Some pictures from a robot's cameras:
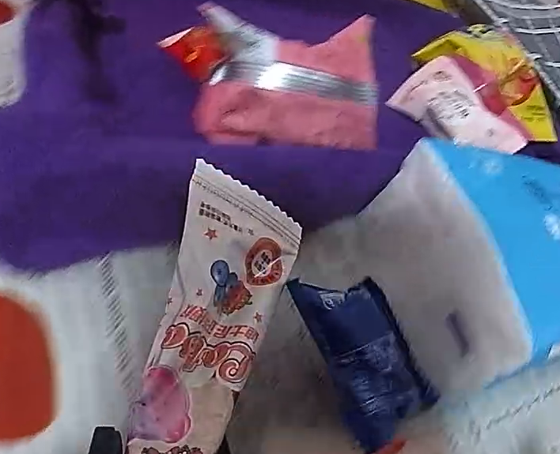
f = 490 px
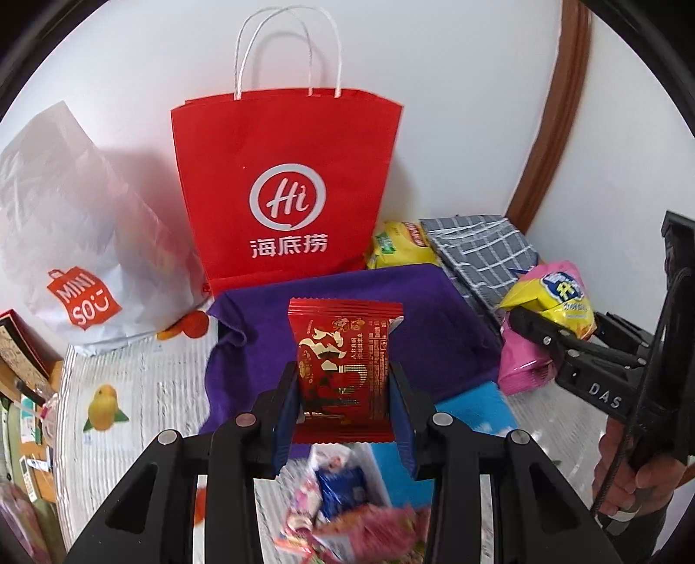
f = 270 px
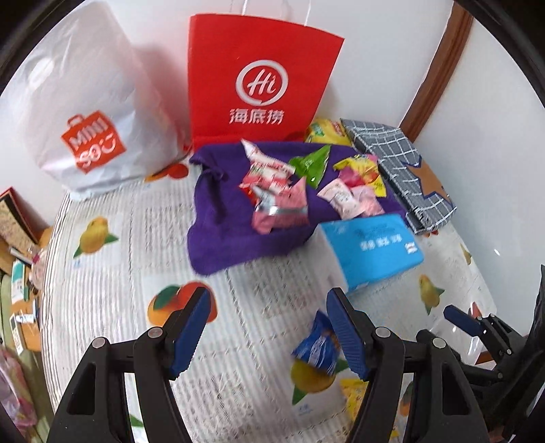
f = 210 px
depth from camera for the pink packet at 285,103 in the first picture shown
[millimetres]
180 mm
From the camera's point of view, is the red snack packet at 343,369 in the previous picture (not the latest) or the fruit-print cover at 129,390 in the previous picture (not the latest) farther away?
the fruit-print cover
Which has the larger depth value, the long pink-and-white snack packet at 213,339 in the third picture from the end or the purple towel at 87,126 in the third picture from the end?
the purple towel
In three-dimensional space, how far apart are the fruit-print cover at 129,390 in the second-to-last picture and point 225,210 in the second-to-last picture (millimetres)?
251 mm
